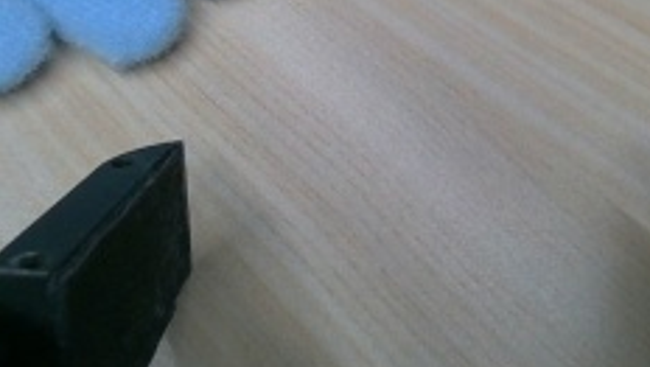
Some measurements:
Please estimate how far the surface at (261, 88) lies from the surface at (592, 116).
6 cm
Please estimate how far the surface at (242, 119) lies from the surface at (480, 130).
5 cm
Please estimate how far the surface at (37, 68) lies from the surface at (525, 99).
10 cm
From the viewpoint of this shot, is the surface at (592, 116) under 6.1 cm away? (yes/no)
no
